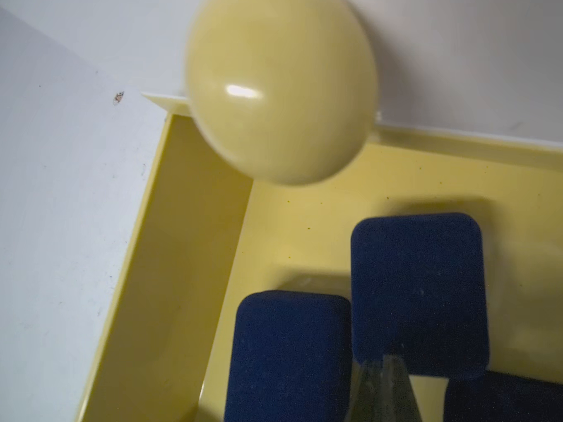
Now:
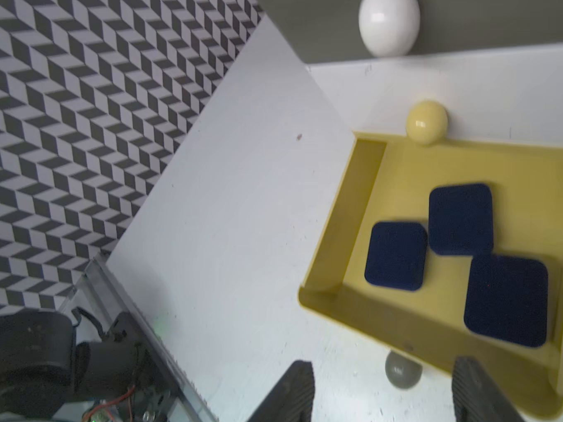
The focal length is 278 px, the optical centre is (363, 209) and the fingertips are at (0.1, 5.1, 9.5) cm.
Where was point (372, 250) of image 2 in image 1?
[236, 368]
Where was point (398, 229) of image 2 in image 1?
[289, 315]
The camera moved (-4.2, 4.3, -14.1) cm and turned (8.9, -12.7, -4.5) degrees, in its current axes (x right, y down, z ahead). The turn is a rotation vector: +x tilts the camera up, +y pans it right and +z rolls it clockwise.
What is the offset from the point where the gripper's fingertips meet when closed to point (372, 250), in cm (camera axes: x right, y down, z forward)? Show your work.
In image 1: (236, 368)
Lens distortion: small
Corrected for the turn = (236, 368) rotated by (-8.9, 12.7, 4.5) degrees = (282, 406)
Parallax in y = 406 - 250 = 156 px
Pixels from centre = 406 - 209 = 197 px
Depth = (focal length * move down - pixels from centre * move ahead) / parallax = (278 * 4.3 - 197 * (-14.1)) / 156 = (1195.4 - (-2777.7)) / 156 = 3973.1 / 156 = 25.5 cm
Right of the camera: about 0.8 cm
Down from the camera: about 3.5 cm
From the fingertips = (right, down, depth) - fingertips = (0.8, 3.5, 25.5) - (0.1, 5.1, 9.5) = (0.7, -1.6, 16.0) cm
Would the fingertips close on that exact spot? no
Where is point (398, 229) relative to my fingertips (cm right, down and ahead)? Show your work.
In image 1: (289, 315)
Lens distortion: small
Corrected for the turn = (289, 315) rotated by (-8.9, 12.7, 4.5) degrees = (339, 359)
Parallax in y = 359 - 229 = 130 px
Pixels from centre = 359 - 209 = 150 px
Depth = (focal length * move down - pixels from centre * move ahead) / parallax = (278 * 4.3 - 150 * (-14.1)) / 130 = (1195.4 - (-2115)) / 130 = 3310.4 / 130 = 25.5 cm
Right of the camera = (x - centre x) * depth / focal length = (398 - 363) * 25.5 / 278 = 3.2 cm
Down from the camera = (y - centre y) * depth / focal length = (229 - 209) * 25.5 / 278 = 1.8 cm
From the fingertips = (right, down, depth) - fingertips = (3.2, 1.8, 25.5) - (0.1, 5.1, 9.5) = (3.1, -3.3, 16.0) cm
Would the fingertips close on that exact spot? no
